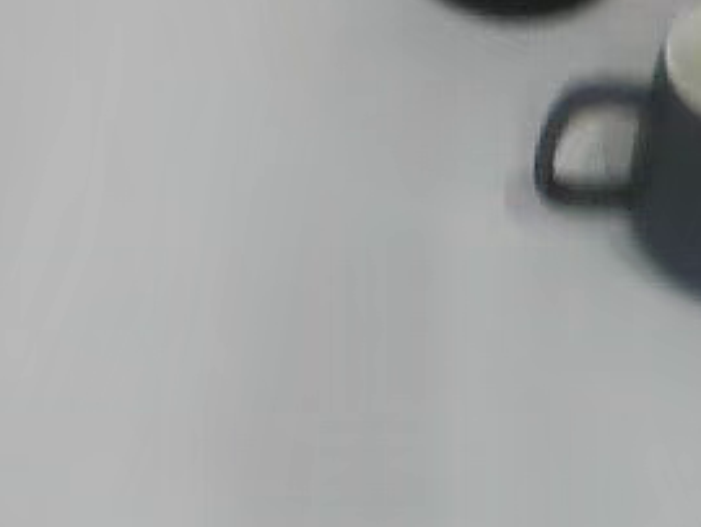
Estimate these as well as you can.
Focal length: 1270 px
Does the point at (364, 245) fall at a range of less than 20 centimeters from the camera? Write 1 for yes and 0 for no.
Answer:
0
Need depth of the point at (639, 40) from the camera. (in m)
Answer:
0.526 meters, roughly.
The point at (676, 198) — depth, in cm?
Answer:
39.8 centimeters, roughly.
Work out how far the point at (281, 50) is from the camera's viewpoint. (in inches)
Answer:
Its depth is about 21.1 inches.
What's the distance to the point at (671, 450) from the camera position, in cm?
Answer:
I'd estimate 38.1 centimeters.
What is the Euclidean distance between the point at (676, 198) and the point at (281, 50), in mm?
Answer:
Straight line: 202 millimeters.
